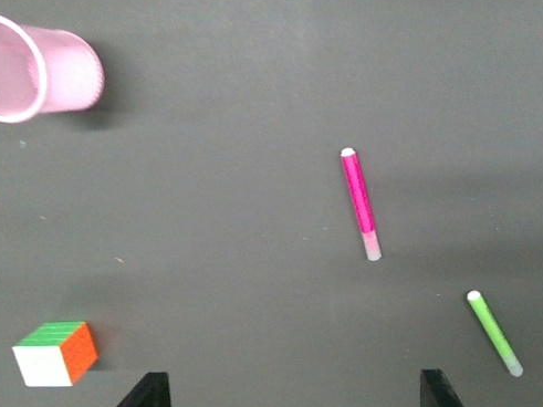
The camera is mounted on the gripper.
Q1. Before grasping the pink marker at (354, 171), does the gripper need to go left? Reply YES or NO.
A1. NO

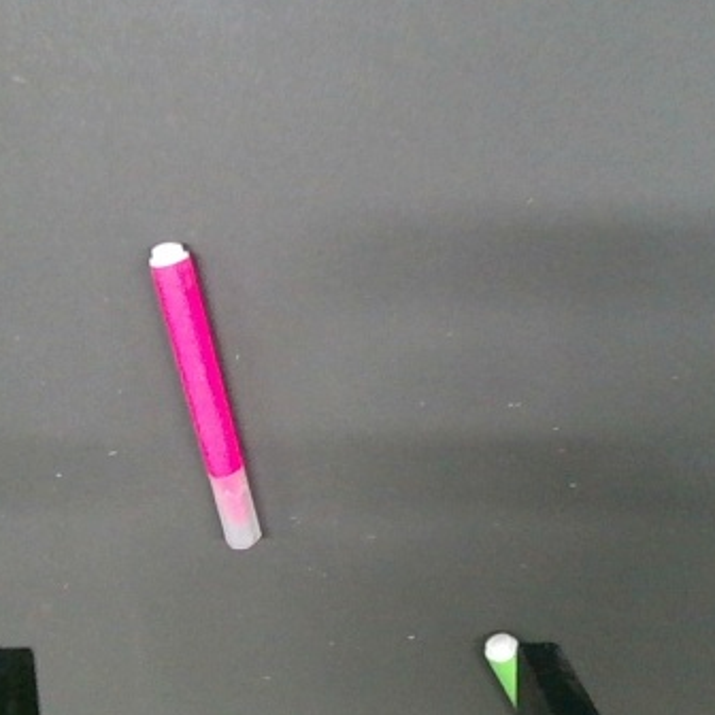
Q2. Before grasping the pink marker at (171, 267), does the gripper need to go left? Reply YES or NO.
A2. YES

